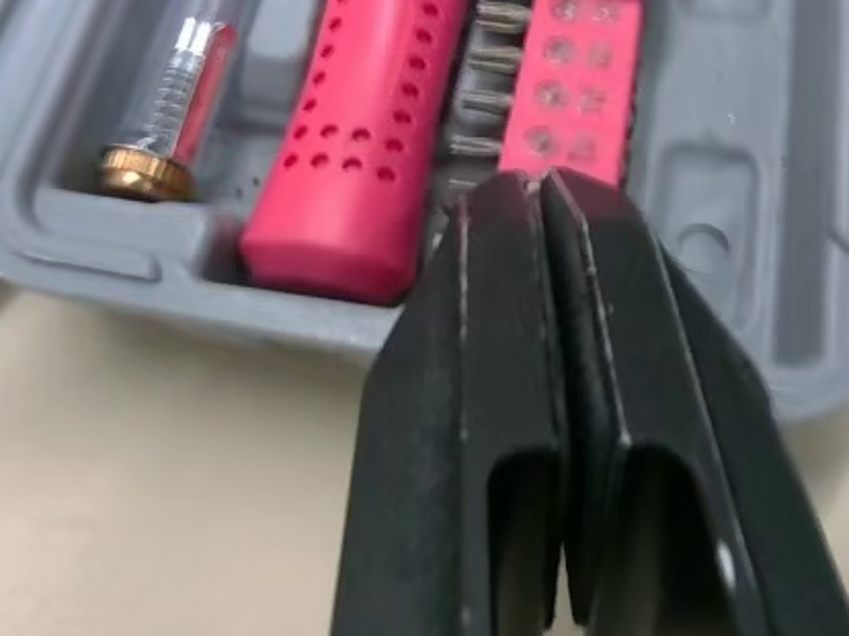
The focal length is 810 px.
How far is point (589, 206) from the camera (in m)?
0.087
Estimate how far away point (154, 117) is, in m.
0.117
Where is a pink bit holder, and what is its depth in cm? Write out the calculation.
Position in the image: (564, 91)
Endpoints: (516, 72), (634, 89)
Apparent size = √((634 - 516)² + (89 - 72)²) = 119 px
Real size ≈ 1.7 cm
Distance = focal length · real size / apparent size = 810 · 1.7 / 119 = 11.6 cm
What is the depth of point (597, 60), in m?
0.115
